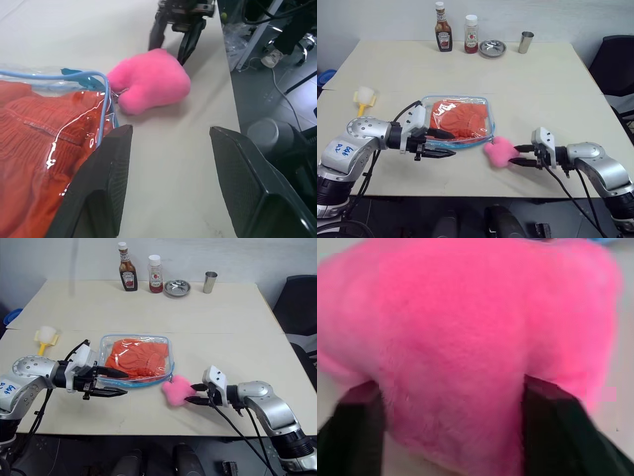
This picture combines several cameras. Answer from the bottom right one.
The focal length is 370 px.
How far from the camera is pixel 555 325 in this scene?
9.4cm

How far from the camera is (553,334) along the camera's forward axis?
0.094m

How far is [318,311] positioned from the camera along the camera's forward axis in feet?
0.294

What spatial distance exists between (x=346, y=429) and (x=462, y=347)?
0.030 m

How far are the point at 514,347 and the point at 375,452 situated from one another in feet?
0.127

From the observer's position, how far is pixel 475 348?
0.081 m

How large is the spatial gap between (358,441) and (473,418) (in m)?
0.027

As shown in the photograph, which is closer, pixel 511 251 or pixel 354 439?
pixel 354 439

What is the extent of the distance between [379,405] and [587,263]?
7.0cm

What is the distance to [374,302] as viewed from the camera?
8.2 cm

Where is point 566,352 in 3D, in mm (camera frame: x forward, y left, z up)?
(99, -24, 1)

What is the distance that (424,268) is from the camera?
0.084m

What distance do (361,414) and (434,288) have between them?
3.2 cm

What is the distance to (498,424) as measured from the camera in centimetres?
8.6

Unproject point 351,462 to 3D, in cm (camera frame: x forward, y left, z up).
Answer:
(6.5, 2.3, -1.9)

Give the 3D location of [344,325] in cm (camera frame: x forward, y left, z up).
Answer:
(8.5, 3.1, 0.7)

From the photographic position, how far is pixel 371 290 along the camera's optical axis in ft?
0.273

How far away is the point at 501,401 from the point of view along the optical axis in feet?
0.278
